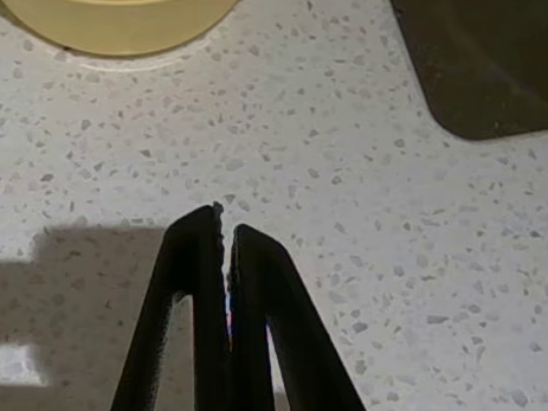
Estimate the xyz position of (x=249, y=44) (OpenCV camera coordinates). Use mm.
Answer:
(-10, -59, 295)

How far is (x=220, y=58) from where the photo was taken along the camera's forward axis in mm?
289

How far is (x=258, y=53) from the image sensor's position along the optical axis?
293 millimetres

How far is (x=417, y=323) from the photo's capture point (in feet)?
0.85

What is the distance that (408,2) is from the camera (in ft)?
1.03

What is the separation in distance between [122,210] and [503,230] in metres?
0.13

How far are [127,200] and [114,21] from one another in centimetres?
5.9

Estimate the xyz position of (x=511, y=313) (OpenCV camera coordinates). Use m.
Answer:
(0.076, 0.036, 0.266)

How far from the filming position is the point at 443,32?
0.31 meters

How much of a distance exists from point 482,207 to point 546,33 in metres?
0.08

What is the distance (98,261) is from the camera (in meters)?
0.25

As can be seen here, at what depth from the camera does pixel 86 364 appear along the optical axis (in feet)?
0.77

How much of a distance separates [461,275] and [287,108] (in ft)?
0.27

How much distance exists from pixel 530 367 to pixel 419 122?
93 millimetres

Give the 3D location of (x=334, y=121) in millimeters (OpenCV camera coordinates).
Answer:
(20, -29, 286)

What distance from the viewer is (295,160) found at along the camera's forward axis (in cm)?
27.6

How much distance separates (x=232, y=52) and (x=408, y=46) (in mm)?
66

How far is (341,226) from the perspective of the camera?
10.57 inches
